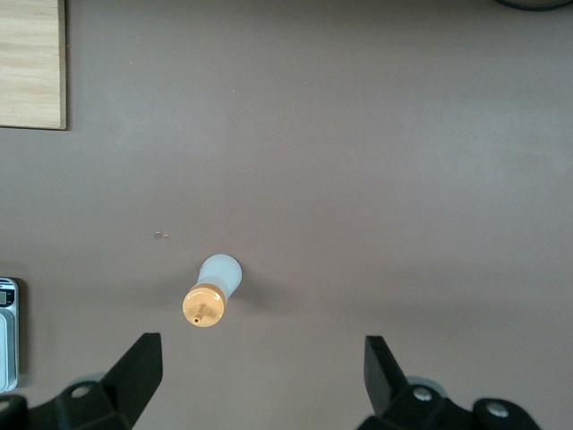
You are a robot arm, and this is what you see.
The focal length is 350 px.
How far apart are the jaw tips and the bottle seen at <212, 292>? Measure in centimeters. No need to be exact.
Answer:
29 cm
